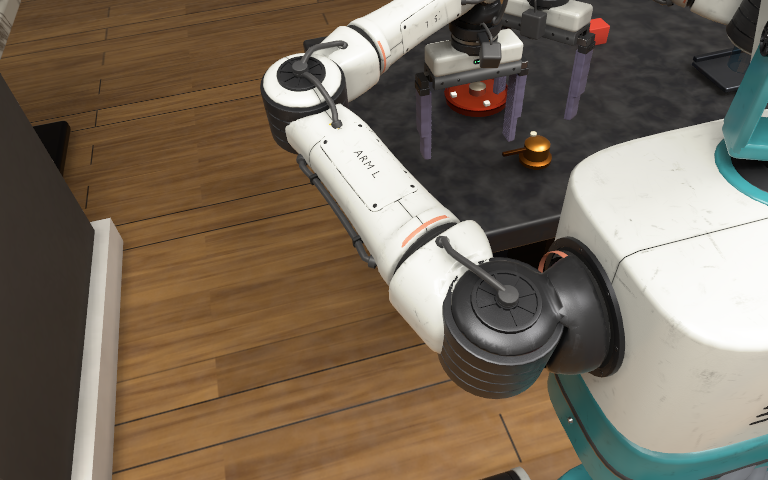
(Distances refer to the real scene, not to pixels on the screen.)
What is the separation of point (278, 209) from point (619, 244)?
1.906 meters

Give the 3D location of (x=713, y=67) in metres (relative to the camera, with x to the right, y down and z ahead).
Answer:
(0.730, -0.382, 1.301)

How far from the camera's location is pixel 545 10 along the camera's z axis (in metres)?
0.869

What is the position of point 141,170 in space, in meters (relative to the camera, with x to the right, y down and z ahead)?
(-1.007, -0.289, 2.437)

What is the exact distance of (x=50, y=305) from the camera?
1.555 meters

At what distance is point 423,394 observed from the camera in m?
1.677

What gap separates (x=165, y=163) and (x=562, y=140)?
5.923 feet

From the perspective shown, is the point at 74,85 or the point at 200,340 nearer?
the point at 200,340

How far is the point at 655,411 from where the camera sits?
1.424 feet

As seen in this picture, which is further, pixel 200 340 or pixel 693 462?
pixel 200 340

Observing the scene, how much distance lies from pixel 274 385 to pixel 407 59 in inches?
38.97

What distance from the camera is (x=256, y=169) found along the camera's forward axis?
2.401 metres

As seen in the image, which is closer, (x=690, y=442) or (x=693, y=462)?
(x=690, y=442)

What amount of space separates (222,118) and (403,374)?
1547mm

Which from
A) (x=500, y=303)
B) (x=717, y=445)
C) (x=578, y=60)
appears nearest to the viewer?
(x=500, y=303)

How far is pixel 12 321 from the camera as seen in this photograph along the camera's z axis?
134.2cm

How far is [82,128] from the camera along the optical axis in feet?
8.746

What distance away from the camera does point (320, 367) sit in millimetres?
1755

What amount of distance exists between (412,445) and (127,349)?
94.0 cm

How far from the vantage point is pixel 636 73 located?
1340 millimetres

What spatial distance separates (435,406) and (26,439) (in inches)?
39.24

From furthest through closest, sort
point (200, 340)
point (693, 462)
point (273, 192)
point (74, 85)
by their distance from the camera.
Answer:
point (74, 85) → point (273, 192) → point (200, 340) → point (693, 462)

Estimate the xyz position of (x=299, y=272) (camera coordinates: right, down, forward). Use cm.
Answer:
(-29.0, 11.1, 201.3)
